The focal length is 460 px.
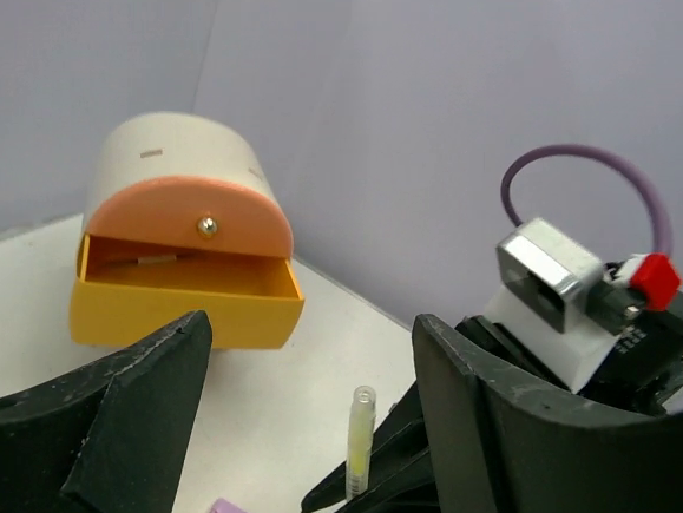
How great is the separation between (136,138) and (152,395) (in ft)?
1.552

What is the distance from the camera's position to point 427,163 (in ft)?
2.501

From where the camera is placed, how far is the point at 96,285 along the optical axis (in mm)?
397

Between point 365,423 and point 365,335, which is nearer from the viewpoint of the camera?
point 365,423

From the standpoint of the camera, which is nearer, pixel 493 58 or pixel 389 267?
pixel 493 58

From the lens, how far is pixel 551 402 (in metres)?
0.077

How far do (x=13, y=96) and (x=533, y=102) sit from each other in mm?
695

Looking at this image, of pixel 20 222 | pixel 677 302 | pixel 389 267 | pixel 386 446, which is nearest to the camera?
pixel 386 446

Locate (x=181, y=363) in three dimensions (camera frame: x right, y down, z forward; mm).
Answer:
(-42, 28, 120)

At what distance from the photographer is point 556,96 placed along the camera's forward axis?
0.654 metres

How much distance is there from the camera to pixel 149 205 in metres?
0.444

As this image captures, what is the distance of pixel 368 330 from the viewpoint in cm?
78.4

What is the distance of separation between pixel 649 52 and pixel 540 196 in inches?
8.54

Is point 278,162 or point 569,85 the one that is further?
point 278,162

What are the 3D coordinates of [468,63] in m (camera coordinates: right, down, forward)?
(0.184, -0.280, 0.683)

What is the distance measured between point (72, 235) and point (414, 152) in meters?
0.547

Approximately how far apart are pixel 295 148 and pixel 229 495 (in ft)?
1.916

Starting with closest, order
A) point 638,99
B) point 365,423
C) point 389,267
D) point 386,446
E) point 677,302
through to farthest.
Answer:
point 365,423 < point 386,446 < point 677,302 < point 638,99 < point 389,267

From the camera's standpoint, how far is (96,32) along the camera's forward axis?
2.072 ft

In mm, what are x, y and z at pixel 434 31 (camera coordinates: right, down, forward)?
(136, -328, 686)

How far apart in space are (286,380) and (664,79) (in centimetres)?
62.2

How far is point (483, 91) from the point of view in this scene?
690 millimetres

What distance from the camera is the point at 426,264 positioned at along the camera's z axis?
0.830m
